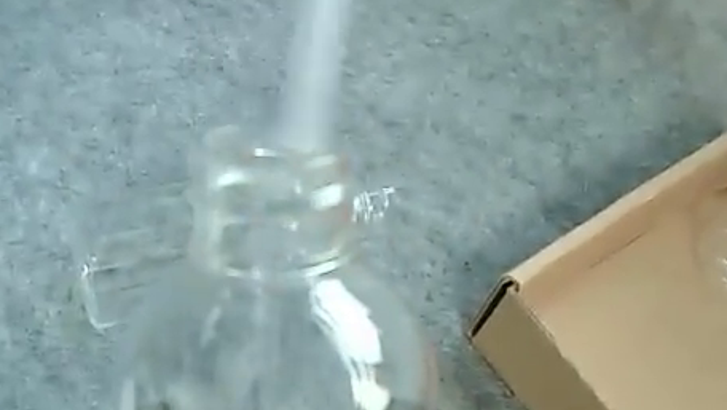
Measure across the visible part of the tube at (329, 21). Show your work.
Real span ≈ 2.3 cm
Edges: (298, 16), (348, 24)
Span in the image = √((348 - 298)² + (24 - 16)²) = 51 px
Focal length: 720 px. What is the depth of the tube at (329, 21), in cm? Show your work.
Distance from the camera = focal length · real span / span in the image = 720 · 2.3 / 51 = 32.5 cm
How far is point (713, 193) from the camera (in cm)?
30.1
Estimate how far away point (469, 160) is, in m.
0.298
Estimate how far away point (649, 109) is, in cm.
32.7
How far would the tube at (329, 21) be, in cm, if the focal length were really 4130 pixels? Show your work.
Distance from the camera = focal length · real span / span in the image = 4130 · 2.3 / 51 = 186.3 cm
